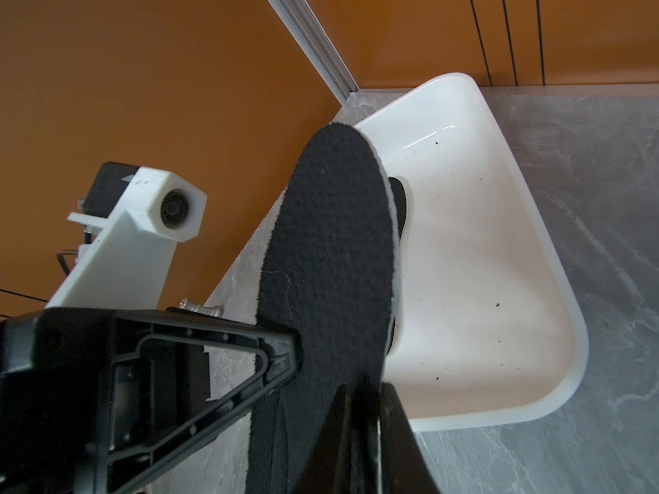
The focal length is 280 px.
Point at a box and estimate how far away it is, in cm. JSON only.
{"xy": [470, 264], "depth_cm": 29.6}
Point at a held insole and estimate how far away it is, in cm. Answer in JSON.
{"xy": [328, 256], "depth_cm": 11.6}
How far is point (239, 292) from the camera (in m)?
0.51
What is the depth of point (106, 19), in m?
0.39
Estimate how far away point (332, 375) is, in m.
0.11
